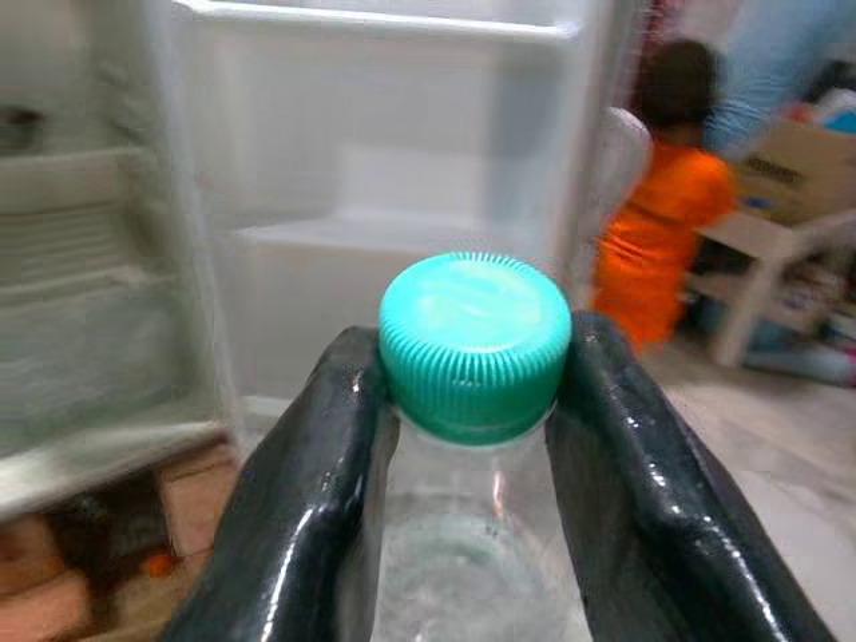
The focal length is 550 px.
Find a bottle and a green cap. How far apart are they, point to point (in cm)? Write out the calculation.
Bottle: at (495, 360), depth ≈ 7.7 cm
Green cap: at (474, 324), depth ≈ 8.0 cm
Offset across the image ≈ 0.6 cm
Depth offset = 8.0 - 7.7 = 0.3 cm
Distance = √(offset across the image² + depth offset²) = √(0.6² + 0.3²) = 0.7 cm
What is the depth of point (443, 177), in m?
0.56
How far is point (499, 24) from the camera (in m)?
0.45
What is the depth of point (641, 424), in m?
0.07
